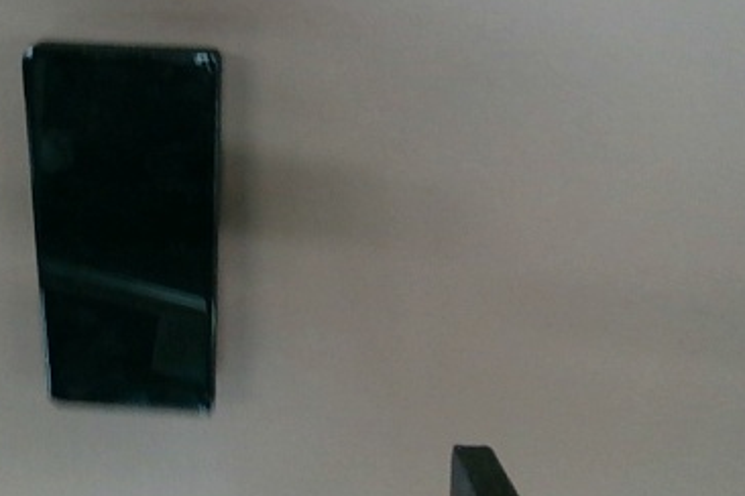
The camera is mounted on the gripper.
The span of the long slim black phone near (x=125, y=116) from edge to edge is 70 millimetres.
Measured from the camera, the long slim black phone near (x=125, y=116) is 288 millimetres away.
